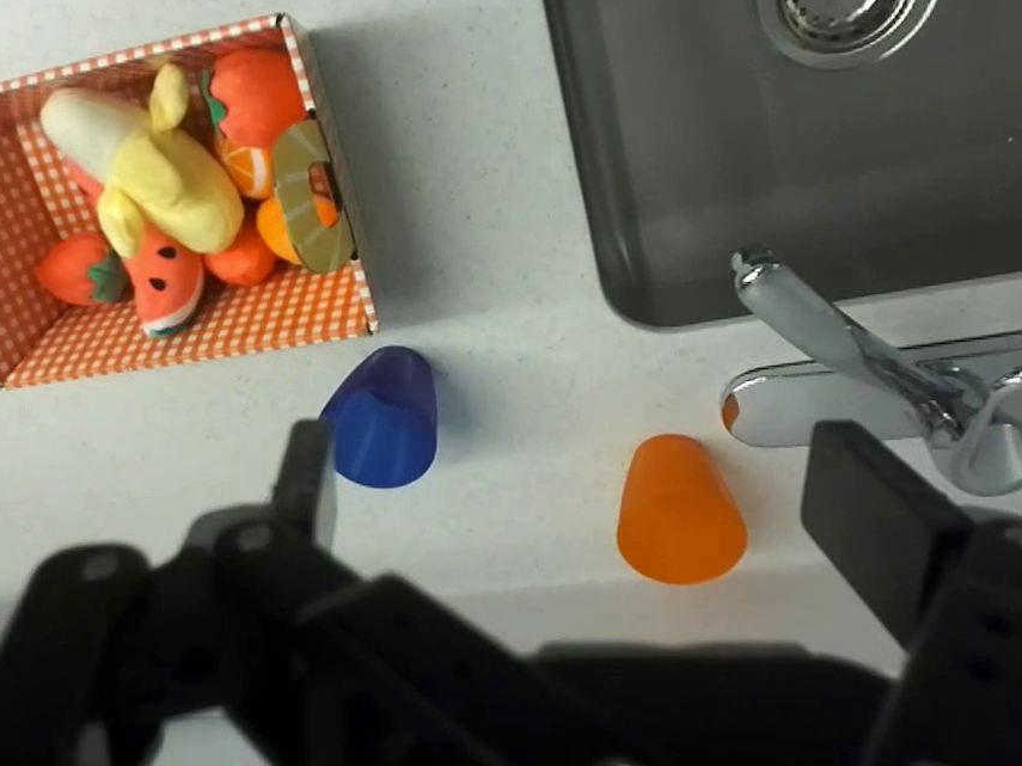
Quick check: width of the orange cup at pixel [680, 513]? 7.3 cm
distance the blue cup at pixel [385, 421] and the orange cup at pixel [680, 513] 20.7 cm
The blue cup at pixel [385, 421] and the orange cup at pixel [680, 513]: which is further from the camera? the blue cup
